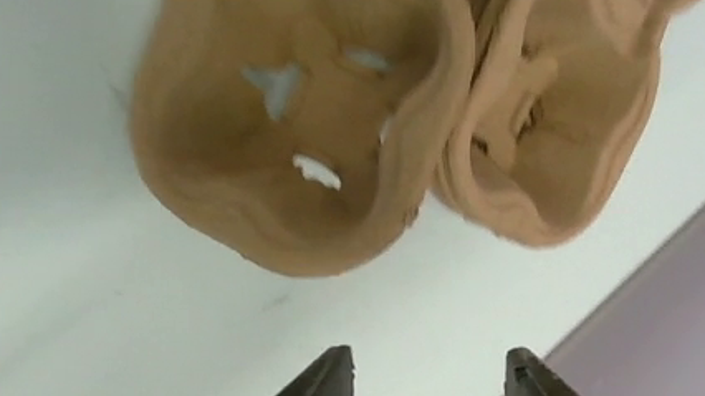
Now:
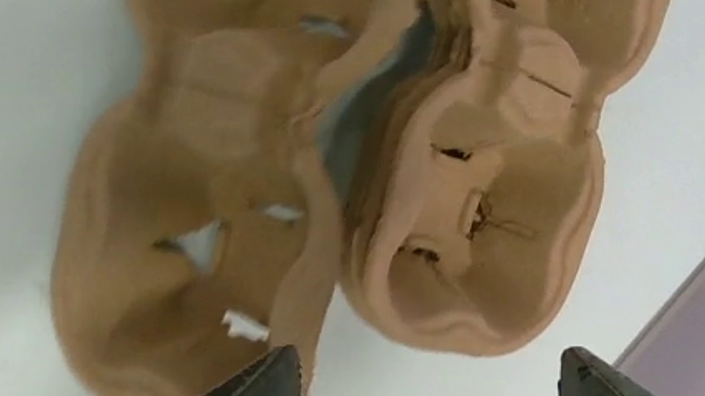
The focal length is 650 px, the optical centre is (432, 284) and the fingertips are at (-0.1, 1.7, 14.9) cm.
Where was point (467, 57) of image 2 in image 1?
out of view
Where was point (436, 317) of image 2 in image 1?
[499, 192]
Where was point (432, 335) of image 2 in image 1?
[496, 209]
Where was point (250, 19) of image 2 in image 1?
out of view
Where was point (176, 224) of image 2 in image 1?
[263, 58]
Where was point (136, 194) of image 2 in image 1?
[234, 17]
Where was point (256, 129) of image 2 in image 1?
out of view
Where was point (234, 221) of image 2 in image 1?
[316, 68]
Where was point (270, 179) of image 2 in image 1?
[385, 16]
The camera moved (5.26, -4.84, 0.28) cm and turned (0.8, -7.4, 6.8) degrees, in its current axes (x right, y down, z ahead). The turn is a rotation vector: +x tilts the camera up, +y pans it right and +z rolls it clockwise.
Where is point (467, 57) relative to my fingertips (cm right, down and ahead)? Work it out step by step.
Match in image 1: out of view, so can't triangulate
Depth by eye ≈ 22.0 cm
Right of the camera = (x - centre x) × depth / focal length = (467 - 432) × 22.0 / 650 = 1.2 cm
Down from the camera = (y - centre y) × depth / focal length = (57 - 284) × 22.0 / 650 = -7.7 cm
Offset = (right, down, depth) - fingertips = (1.2, -7.7, 22.0) - (-0.1, 1.7, 14.9) = (1.3, -9.4, 7.1) cm
Between the fingers? no
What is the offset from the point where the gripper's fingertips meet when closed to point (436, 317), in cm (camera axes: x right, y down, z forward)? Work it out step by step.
Match in image 1: (499, 192)
Lens distortion: small
Without the rotation = (499, 192) rotated by (-0.8, 7.4, -6.8) degrees = (574, 187)
Shift in x = 574 - 436 = 138 px
Pixels from centre = 574 - 432 = 142 px
Depth = (focal length × move right - pixels from centre × move ahead) / shift = (650 × 5.26 - 142 × 0.28) / 138 = (3419 - 39.76) / 138 = 3379.24 / 138 = 24.5 cm
Right of the camera = (x - centre x) × depth / focal length = (436 - 432) × 24.5 / 650 = 0.2 cm
Down from the camera = (y - centre y) × depth / focal length = (317 - 284) × 24.5 / 650 = 1.2 cm
Offset = (right, down, depth) - fingertips = (0.2, 1.2, 24.5) - (-0.1, 1.7, 14.9) = (0.3, -0.5, 9.6) cm
Between the fingers? no
